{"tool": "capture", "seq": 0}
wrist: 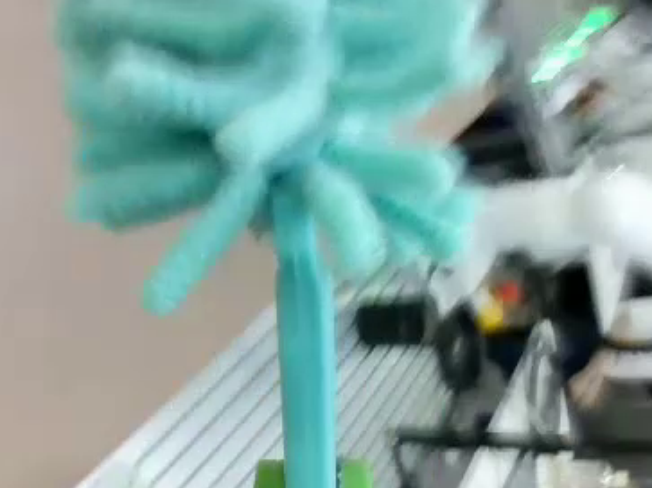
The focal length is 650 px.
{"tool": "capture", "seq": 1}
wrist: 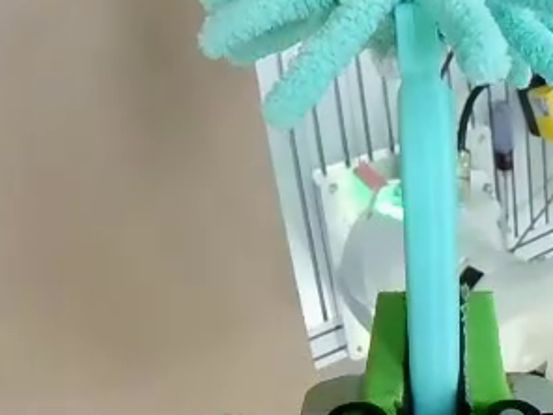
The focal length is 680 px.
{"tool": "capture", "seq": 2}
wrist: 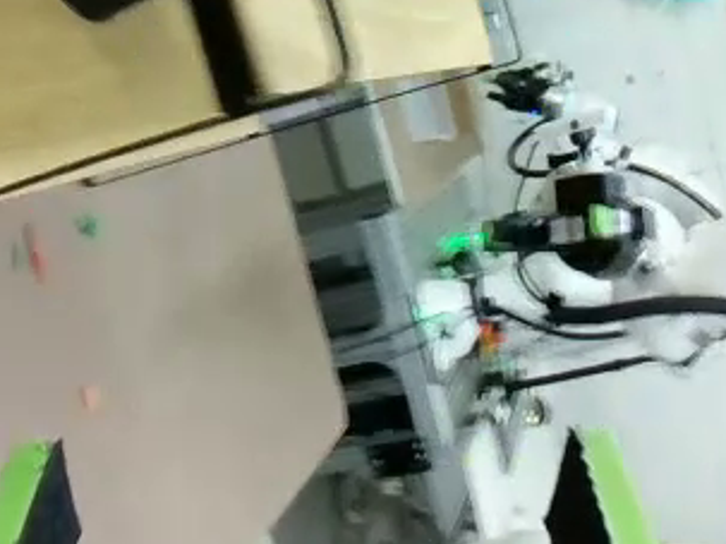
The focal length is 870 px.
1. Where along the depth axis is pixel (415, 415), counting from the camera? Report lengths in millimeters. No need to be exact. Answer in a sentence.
From where the picture was taken, pixel (415, 415) is about 2128 mm away.
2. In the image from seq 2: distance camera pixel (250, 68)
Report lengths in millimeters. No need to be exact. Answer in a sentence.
Pixel (250, 68) appears at a camera distance of 197 mm.
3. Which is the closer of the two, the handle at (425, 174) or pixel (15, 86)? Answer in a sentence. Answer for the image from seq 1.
Of the handle at (425, 174) and pixel (15, 86), the one in front from the camera's view is the handle at (425, 174).
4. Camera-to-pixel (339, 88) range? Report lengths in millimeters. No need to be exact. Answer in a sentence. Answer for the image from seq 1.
The distance between the lens and pixel (339, 88) is 712 mm.
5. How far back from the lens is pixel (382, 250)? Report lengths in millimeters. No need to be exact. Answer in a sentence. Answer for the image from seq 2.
The distance between the lens and pixel (382, 250) is 2046 mm.
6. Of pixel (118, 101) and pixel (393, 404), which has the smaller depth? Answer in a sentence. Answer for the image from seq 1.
Checking pixel (118, 101) against pixel (393, 404), the one with less depth is pixel (393, 404).
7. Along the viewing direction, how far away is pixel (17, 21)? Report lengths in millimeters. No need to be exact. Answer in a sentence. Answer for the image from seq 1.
Pixel (17, 21) has a depth from the camera of 439 mm.
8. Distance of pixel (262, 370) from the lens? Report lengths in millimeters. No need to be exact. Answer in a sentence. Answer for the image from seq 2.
The z-distance from the camera to pixel (262, 370) is 912 mm.
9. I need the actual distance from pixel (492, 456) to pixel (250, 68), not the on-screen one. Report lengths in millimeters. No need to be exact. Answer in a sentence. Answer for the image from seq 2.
Going straight from pixel (492, 456) to pixel (250, 68) covers 2287 mm.
